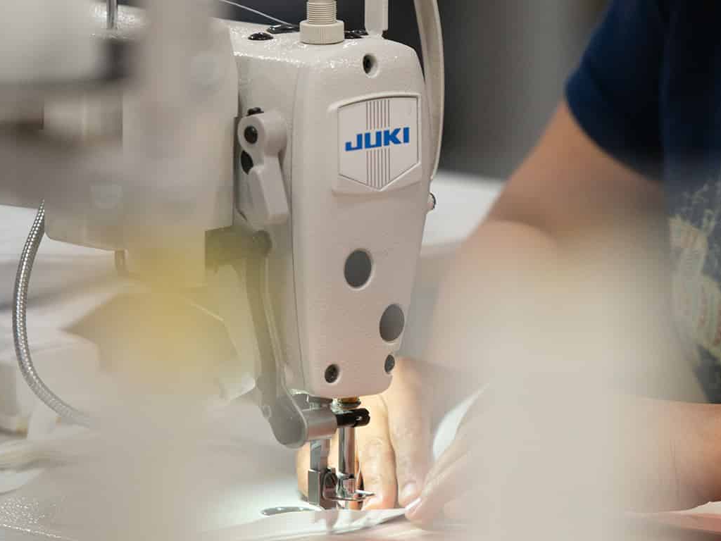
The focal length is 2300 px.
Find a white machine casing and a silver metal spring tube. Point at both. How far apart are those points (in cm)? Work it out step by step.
White machine casing: pixel (337, 197), depth: about 124.6 cm
Silver metal spring tube: pixel (20, 327), depth: about 129.6 cm
Offset in the image plane: about 19.2 cm
Depth offset = 129.6 - 124.6 = 5.0 cm
Distance = sqrt(offset in the image plane^2 + depth offset^2) = sqrt(19.2^2 + 5.0^2) = 19.8 cm
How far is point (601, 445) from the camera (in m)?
1.334
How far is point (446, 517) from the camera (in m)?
1.347
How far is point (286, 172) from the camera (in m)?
1.234
